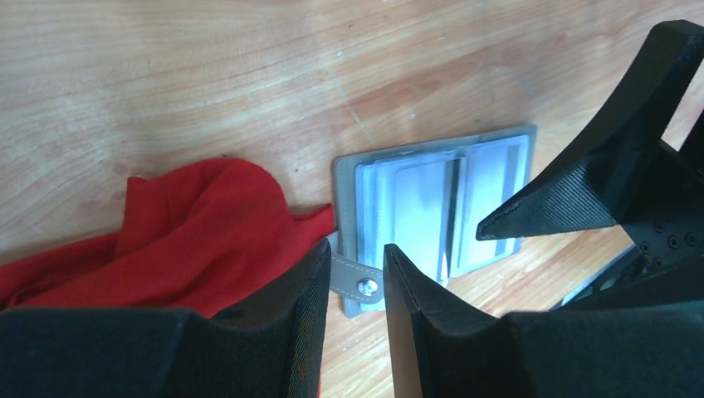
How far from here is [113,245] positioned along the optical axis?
0.140 m

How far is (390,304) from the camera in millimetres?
112

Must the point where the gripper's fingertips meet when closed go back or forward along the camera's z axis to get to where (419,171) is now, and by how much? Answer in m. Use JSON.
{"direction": "forward", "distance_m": 0.056}

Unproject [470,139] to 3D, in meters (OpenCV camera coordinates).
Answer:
(0.070, -0.040, 0.225)

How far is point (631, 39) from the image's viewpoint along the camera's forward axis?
11.12 inches

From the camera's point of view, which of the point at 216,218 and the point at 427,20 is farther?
the point at 427,20

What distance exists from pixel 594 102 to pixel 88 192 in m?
0.340

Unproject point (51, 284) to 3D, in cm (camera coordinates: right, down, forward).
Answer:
(-11.2, 3.0, 12.9)

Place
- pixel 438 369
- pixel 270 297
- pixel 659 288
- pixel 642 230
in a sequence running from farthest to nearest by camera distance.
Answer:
pixel 642 230
pixel 659 288
pixel 270 297
pixel 438 369

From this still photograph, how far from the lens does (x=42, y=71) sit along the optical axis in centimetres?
12.2

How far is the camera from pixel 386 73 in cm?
18.7

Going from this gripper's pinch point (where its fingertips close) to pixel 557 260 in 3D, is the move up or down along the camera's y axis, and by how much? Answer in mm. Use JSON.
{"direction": "down", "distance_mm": 37}

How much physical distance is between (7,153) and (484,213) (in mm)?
244

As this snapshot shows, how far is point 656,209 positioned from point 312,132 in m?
0.169

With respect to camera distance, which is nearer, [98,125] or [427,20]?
[98,125]

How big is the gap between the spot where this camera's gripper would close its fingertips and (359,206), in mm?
49

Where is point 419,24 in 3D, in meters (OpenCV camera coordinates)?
(0.032, -0.094, 0.187)

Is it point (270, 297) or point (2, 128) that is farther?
point (2, 128)

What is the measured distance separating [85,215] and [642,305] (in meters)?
0.207

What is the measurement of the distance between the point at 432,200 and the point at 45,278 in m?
0.184

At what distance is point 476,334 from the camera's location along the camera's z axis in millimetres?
42

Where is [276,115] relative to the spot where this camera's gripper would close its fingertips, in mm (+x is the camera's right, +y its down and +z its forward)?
(-37, -59, 17)

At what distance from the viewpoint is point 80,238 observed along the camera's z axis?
0.469 feet

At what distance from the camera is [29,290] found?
0.127 m

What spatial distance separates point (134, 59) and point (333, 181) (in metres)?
0.101

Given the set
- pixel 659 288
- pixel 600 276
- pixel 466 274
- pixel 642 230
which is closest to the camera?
pixel 659 288

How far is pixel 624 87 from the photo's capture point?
0.156 metres
